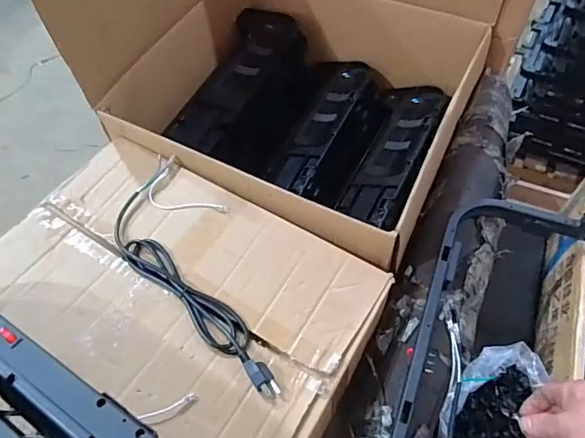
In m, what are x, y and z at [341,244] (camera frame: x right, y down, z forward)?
(0.073, 0.038, 0.686)

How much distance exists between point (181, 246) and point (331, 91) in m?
0.558

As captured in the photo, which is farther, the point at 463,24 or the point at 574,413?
the point at 463,24

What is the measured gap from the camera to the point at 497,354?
2.071 feet

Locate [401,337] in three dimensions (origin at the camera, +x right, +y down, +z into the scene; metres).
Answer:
(0.152, 0.166, 0.641)

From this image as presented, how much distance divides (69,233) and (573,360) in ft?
2.462

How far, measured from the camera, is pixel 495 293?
0.942 metres

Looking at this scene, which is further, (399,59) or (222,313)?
(399,59)

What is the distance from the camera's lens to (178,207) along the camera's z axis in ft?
2.385

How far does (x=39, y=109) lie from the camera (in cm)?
206.0

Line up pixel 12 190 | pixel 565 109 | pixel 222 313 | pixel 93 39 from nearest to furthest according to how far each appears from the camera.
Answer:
pixel 222 313
pixel 93 39
pixel 565 109
pixel 12 190

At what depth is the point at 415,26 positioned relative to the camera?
980mm

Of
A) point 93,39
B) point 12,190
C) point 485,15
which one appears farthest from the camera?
point 12,190

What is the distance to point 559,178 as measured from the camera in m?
1.666

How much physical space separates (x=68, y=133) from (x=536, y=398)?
214.4 centimetres

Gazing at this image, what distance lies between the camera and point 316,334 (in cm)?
60.9

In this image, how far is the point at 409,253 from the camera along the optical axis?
0.735 meters

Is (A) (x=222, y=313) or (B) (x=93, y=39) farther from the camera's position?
(B) (x=93, y=39)

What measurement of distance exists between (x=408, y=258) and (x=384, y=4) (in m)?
0.580

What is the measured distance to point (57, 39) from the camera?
2.300 ft

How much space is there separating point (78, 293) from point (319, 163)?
0.486 m

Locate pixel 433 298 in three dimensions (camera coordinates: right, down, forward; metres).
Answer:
(0.195, 0.110, 0.638)

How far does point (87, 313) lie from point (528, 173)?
159.1 cm
